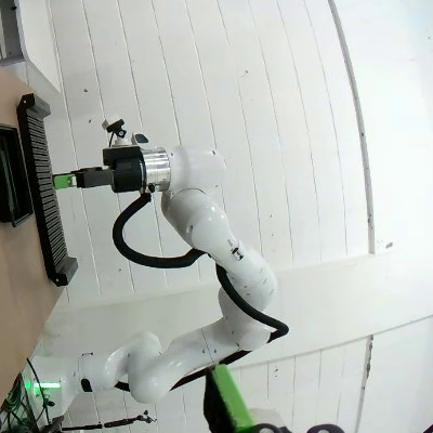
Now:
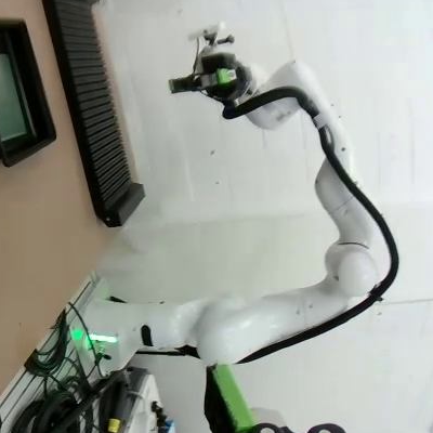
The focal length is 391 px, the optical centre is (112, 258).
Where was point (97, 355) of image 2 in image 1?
[44, 400]
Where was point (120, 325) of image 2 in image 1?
[62, 373]
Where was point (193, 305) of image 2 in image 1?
[120, 351]
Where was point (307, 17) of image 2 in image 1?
[197, 124]
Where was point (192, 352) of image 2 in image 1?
[125, 387]
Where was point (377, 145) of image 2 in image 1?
[257, 226]
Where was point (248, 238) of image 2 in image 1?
[150, 317]
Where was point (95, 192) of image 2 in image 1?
[48, 259]
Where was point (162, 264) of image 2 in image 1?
[74, 346]
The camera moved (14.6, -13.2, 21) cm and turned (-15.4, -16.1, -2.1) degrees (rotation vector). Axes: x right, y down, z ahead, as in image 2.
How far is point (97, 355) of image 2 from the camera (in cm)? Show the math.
Match in image 1: (44, 400)
Lens distortion: too large to triangulate
Depth by eye ~ 93.2 cm
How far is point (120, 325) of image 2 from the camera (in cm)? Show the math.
Match in image 1: (62, 373)
Lens distortion: too large to triangulate
Depth by eye ~ 92.1 cm
